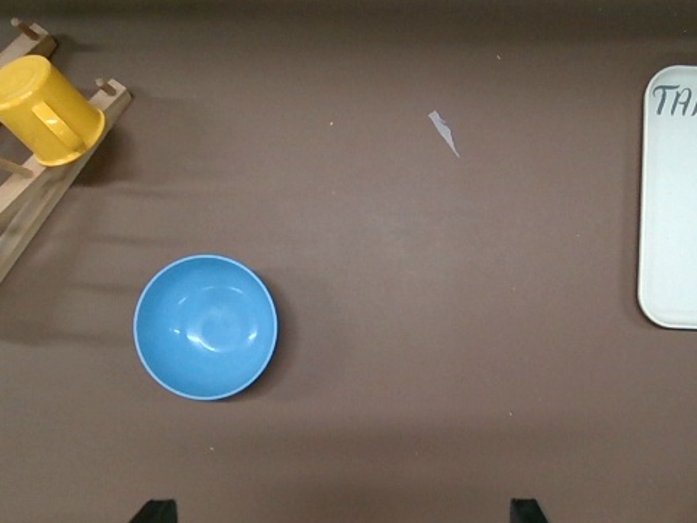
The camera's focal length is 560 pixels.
The surface at 442,449 and the surface at 119,170 sit about 17 inches from each other.
In this image, the depth of the surface at 7,448 is roughly 23 inches.
The segment joining the surface at 7,448 and the surface at 562,19 has a length of 28 inches.
